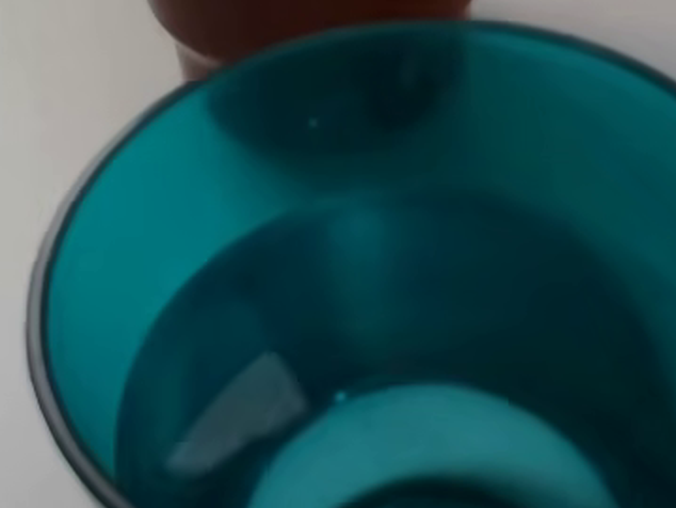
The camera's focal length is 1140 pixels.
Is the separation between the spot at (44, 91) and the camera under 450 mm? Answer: Yes
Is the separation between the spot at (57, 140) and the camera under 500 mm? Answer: Yes
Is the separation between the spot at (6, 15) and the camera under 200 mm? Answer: No
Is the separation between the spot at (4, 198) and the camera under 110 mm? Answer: No
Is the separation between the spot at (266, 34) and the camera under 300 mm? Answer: Yes
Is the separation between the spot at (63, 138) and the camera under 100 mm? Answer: No
